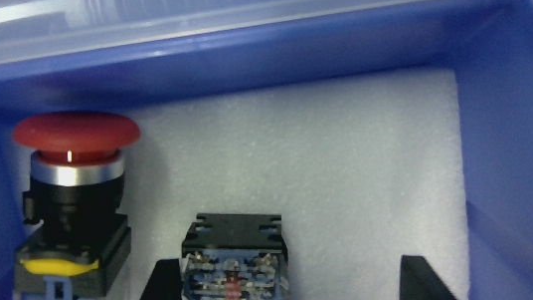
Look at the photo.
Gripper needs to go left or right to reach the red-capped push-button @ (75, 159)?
left
